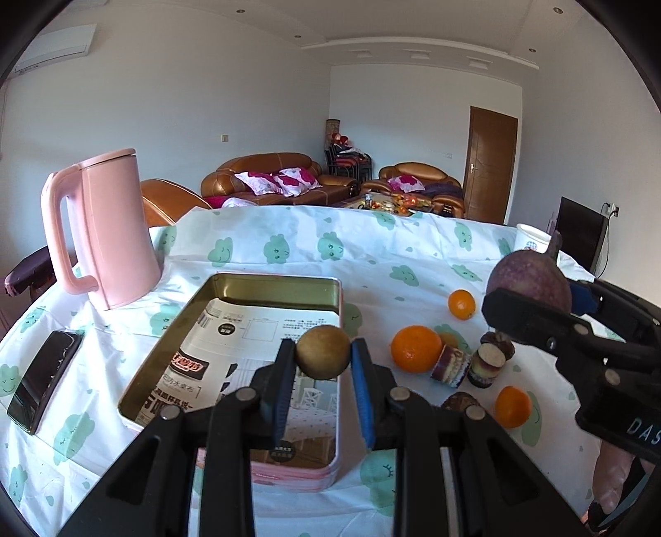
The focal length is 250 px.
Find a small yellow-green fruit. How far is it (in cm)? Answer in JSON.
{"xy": [322, 349], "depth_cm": 10.6}
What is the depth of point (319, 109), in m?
3.750
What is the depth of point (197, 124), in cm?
203.8
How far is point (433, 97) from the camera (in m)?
3.148
